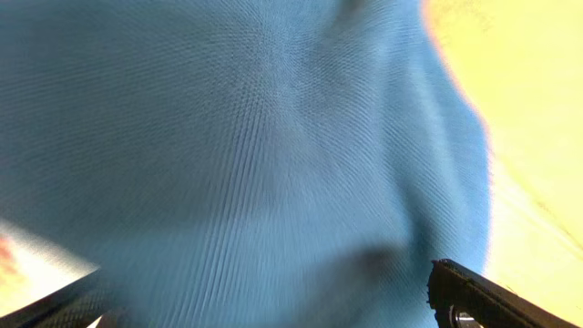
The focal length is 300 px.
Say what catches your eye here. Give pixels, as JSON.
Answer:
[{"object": "blue knit", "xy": [255, 156]}]

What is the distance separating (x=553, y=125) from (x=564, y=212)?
167mm

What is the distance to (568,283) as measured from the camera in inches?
16.47

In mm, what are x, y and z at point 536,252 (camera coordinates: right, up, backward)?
(335, -121, -403)

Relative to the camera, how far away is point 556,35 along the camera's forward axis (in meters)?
0.258

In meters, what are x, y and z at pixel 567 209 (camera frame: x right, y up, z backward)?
(0.375, -0.061, -0.400)

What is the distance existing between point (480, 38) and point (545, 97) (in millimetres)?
91

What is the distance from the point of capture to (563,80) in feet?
0.921

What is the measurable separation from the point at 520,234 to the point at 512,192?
57 millimetres

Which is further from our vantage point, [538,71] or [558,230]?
[558,230]

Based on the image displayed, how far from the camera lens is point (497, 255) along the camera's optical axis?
1.236 feet

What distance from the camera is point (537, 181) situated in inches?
15.48

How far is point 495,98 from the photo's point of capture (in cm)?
33.8

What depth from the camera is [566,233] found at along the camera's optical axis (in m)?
0.430

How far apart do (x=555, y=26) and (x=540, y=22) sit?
0.46 inches

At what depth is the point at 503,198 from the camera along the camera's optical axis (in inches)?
15.48

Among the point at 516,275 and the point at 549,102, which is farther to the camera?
the point at 516,275
